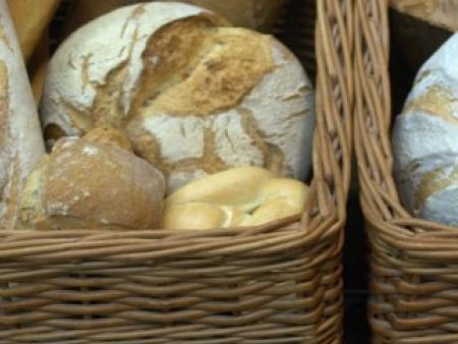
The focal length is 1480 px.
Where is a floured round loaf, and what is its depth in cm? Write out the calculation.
Location: (182, 92)
Endpoints: (50, 63), (312, 120)
Span in pixels = √((312 - 50)² + (120 - 63)²) = 268 px
Actual span ≈ 21.4 cm
Distance from the camera = focal length × actual span / span in pixels = 1480 × 21.4 / 268 = 118.2 cm
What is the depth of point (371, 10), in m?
1.218
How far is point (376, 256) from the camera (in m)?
1.056
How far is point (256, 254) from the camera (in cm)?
101.5
